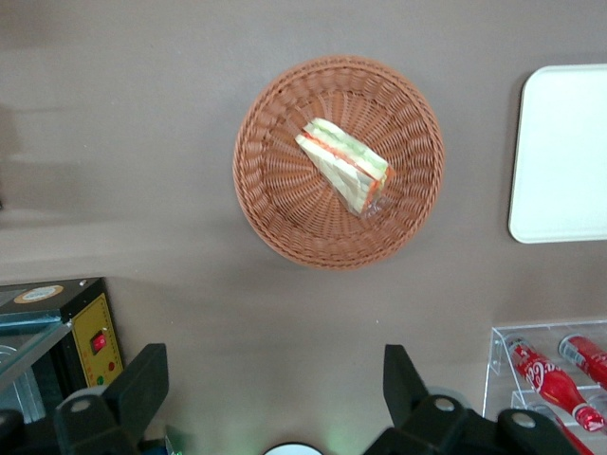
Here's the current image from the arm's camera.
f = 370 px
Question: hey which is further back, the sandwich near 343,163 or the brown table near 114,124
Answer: the brown table

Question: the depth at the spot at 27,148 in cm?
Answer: 54.1 cm

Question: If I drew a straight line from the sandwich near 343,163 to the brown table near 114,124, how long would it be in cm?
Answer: 34.5 cm

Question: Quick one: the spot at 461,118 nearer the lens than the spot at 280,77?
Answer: no

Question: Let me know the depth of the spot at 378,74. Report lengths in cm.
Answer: 48.5 cm

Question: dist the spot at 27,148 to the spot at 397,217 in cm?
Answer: 56.3 cm

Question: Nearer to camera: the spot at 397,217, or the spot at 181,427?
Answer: the spot at 397,217

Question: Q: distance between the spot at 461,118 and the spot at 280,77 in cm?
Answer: 27.8 cm

